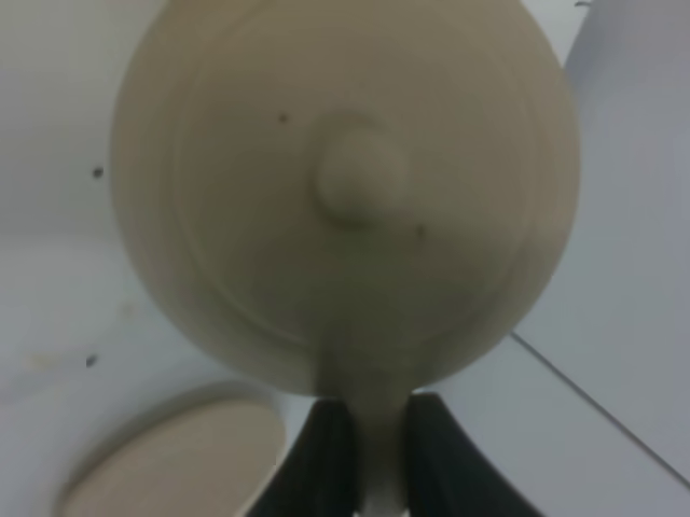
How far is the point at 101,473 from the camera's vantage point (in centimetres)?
26.1

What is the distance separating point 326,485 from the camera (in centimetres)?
8.6

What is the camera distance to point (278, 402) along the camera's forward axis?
0.33 meters

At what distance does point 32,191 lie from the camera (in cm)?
17.0

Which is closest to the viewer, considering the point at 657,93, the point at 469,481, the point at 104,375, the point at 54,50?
the point at 469,481

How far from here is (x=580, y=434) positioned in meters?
0.38

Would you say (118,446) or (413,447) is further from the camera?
(118,446)

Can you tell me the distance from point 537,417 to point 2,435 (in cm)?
28.3

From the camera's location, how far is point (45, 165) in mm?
167

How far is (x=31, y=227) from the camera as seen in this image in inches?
6.96

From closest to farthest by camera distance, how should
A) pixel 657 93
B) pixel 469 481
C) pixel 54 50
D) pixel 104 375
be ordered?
1. pixel 469 481
2. pixel 54 50
3. pixel 104 375
4. pixel 657 93

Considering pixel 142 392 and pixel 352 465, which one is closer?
pixel 352 465

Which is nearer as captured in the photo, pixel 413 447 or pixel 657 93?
pixel 413 447

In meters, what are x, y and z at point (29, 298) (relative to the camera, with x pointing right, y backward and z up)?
(-0.091, -0.191, -0.011)

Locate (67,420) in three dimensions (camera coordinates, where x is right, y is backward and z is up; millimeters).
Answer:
(-99, -234, -57)

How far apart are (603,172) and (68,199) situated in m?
0.27

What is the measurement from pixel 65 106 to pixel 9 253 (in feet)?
0.15

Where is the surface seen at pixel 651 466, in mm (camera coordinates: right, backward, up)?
(163, -356, -111)

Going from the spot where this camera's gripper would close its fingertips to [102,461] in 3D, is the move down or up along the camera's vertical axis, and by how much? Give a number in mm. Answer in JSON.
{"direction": "down", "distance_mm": 50}

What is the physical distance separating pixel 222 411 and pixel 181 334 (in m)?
0.06

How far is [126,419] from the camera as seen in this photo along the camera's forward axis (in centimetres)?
25.6

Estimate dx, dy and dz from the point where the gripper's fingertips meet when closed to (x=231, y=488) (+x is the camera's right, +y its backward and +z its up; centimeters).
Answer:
(-6.1, -21.6, -8.7)

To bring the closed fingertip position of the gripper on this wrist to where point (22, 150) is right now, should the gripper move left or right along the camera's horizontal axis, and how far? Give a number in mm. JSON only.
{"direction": "left", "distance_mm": 81}

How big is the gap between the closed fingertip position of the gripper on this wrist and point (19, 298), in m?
0.12

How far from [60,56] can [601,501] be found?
35.0 centimetres

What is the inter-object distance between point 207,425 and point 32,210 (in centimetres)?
14.6

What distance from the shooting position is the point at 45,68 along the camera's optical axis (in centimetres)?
15.2
